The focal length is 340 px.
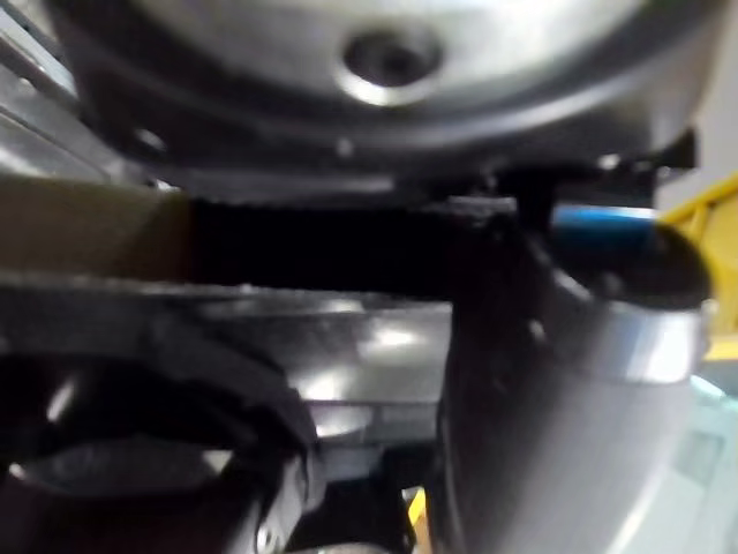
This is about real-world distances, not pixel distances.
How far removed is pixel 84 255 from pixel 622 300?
0.09m

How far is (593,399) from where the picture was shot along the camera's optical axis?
0.04 meters

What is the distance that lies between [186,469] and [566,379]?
0.10 meters

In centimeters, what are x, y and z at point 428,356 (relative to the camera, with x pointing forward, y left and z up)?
(10.4, -1.3, -1.8)

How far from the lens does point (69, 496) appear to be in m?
0.08

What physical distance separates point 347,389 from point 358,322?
35 mm

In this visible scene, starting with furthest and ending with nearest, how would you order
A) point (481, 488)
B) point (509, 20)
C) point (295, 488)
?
point (295, 488) > point (481, 488) > point (509, 20)

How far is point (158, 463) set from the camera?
3.74 inches

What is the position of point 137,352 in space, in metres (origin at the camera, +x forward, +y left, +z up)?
(0.084, 0.060, -0.013)

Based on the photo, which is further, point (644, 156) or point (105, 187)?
point (105, 187)

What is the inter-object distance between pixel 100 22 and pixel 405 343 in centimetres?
8.4

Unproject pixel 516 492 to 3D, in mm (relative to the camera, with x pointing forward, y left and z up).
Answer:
(57, -22, -32)

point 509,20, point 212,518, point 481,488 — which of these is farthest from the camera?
point 212,518

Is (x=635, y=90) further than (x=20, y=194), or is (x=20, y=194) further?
(x=20, y=194)

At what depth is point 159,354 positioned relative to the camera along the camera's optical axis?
0.09 m

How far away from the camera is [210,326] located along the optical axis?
0.08m

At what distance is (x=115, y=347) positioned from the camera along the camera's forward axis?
82 millimetres

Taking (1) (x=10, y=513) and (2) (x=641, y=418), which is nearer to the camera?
(2) (x=641, y=418)

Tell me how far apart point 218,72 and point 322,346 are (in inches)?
2.67

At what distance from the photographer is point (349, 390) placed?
115 mm

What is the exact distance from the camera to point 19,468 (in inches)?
3.14

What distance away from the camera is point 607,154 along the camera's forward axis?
0.05 metres

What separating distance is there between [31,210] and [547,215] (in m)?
0.10
